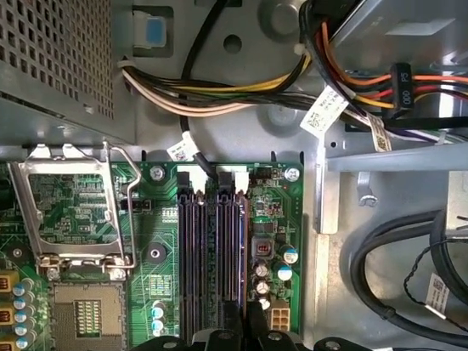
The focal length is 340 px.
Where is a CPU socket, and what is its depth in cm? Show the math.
Position in the image: (84, 315)
Edge pixels: (51, 319), (125, 318)
Size in pixels = sqrt((125 - 51)^2 + (319 - 318)^2) = 74 px
Physical size ≈ 4.0 cm
Distance = focal length * physical size / size in pixels = 340 * 4.0 / 74 = 18.4 cm
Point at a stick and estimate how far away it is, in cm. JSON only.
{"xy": [245, 255], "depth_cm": 16.7}
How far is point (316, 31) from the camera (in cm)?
13.1
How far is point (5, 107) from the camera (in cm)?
7.5
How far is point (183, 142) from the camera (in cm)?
18.3
